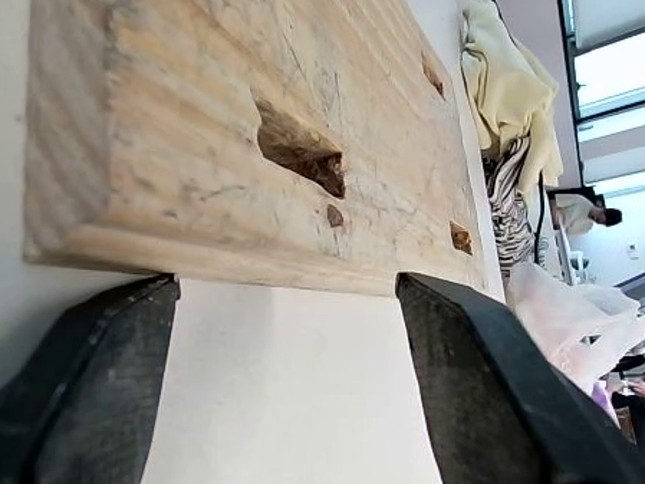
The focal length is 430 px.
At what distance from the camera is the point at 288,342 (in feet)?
0.422

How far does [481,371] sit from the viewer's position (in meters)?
0.064

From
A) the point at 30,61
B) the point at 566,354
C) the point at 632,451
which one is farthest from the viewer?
the point at 566,354

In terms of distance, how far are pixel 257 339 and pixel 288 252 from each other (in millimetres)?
33

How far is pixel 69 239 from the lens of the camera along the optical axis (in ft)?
0.217

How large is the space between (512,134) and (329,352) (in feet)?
1.367

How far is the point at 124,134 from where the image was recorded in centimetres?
6.5

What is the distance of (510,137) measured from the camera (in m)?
0.488

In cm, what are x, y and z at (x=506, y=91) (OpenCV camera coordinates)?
(18.2, -15.0, 47.1)

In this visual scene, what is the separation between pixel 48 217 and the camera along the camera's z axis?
6.8 centimetres

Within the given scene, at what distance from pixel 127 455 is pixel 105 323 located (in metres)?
0.023

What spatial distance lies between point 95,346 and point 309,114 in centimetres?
8.2

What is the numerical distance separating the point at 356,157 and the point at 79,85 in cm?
8.6

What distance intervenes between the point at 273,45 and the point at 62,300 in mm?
77

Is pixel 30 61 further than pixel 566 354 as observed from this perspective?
No

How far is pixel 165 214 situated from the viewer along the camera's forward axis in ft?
0.222

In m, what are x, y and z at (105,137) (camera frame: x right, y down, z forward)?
(-0.032, -0.016, 0.064)

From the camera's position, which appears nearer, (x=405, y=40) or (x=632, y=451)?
(x=632, y=451)

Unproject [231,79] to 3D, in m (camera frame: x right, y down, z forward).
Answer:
(-0.019, -0.033, 0.091)

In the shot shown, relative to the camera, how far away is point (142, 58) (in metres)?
0.071

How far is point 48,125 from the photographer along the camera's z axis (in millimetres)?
71

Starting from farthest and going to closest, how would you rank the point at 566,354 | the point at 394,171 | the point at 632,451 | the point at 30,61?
the point at 566,354 > the point at 394,171 > the point at 30,61 > the point at 632,451

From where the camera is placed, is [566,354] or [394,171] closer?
[394,171]
